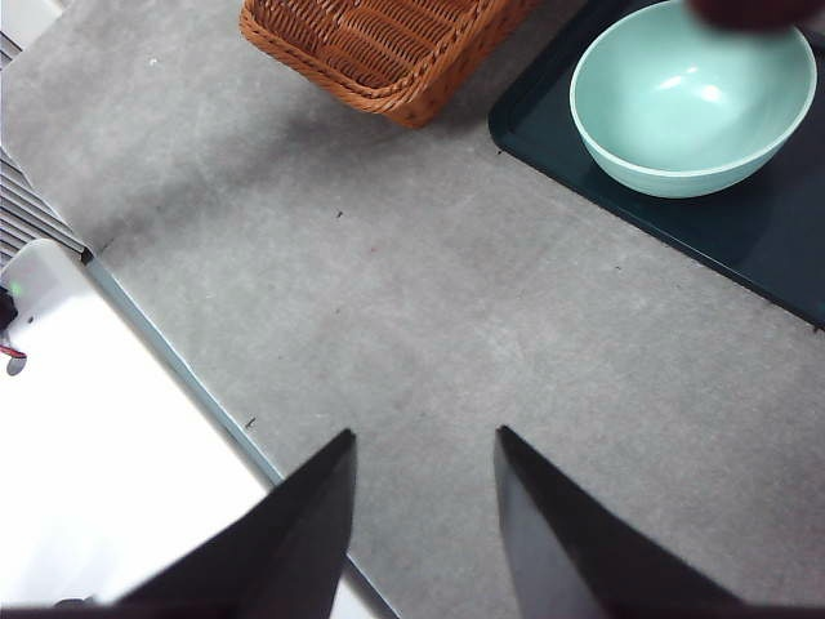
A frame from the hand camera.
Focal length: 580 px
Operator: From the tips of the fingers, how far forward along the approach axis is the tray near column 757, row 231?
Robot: 21.3 centimetres.
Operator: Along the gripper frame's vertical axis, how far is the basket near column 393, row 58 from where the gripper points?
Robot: 8.9 centimetres up.
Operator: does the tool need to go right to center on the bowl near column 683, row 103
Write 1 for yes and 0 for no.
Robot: 1
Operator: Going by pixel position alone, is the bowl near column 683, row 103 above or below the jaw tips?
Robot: Above.
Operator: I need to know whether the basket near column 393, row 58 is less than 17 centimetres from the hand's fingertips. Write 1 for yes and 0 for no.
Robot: 0
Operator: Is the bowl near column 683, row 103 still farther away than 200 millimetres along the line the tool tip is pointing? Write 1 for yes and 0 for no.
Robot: 1
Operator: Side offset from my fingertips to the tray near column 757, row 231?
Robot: 18.5 centimetres right.
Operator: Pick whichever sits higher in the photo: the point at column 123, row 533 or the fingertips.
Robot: The fingertips.
